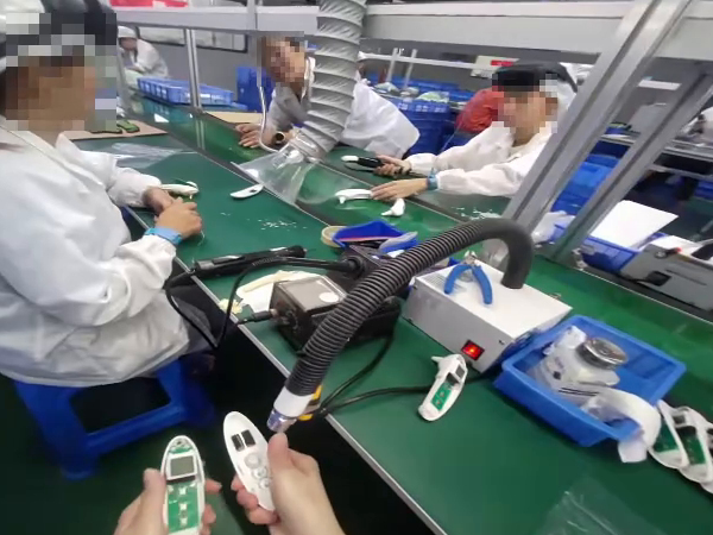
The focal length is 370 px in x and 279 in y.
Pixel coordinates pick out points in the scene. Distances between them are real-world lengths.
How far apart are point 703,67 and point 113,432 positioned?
1464mm

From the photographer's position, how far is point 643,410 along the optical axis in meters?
0.413

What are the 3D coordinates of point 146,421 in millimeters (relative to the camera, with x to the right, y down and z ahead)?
(-558, 543, 904)

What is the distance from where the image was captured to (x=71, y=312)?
0.473 metres

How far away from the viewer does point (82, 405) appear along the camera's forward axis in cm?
76.8

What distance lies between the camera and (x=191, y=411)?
1021 mm

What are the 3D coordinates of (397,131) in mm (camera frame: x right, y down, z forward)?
(170, -814, 1743)

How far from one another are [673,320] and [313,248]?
0.792 metres

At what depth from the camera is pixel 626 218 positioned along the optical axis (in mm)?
1040

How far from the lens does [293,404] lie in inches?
12.37

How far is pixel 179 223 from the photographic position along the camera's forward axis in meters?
0.665

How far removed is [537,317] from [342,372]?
0.260m

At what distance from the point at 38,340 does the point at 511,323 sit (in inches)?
27.42

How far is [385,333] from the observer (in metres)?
0.533

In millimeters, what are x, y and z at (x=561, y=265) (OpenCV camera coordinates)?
(467, -3, 918)

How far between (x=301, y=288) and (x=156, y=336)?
0.415 meters

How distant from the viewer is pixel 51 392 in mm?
690

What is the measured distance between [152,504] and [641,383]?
2.038ft
